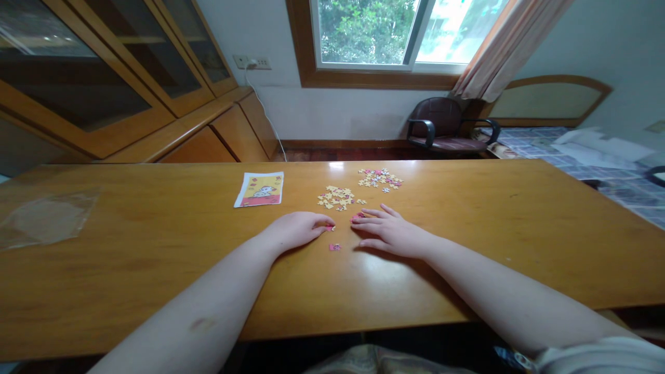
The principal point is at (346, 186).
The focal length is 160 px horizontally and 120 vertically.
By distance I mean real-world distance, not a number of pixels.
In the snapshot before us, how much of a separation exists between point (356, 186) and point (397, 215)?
0.163 m

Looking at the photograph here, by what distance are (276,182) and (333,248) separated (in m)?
0.287

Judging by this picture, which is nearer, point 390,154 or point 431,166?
point 431,166

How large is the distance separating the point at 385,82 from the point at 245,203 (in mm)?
1615

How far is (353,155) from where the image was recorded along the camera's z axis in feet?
6.016

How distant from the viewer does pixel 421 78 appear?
1322mm

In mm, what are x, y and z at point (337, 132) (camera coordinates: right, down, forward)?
(-97, -804, 1811)

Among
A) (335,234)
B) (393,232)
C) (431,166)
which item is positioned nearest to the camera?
(393,232)

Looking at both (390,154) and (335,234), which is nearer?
(335,234)

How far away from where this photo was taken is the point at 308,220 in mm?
301

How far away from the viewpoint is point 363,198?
42.4 centimetres

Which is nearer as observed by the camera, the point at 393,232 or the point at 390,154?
the point at 393,232

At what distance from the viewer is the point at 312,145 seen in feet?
5.976

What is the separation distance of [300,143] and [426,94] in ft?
4.489

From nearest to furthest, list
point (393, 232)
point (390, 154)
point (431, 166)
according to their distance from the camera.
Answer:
1. point (393, 232)
2. point (431, 166)
3. point (390, 154)

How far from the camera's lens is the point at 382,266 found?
298mm

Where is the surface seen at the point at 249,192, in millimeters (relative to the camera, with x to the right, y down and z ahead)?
(-255, 20, 429)

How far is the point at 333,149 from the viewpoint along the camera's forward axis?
1.848 m

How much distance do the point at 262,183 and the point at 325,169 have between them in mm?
191

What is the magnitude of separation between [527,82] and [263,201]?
85.63 inches

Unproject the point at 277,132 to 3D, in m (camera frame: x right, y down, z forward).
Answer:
(-0.689, -0.735, 1.645)

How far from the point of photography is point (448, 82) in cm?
136.5

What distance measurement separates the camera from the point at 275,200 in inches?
16.24
